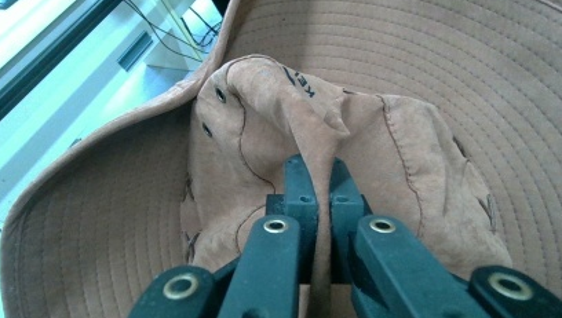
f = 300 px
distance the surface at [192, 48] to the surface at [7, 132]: 0.91m
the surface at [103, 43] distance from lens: 1.29m
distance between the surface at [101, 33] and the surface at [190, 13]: 0.55m
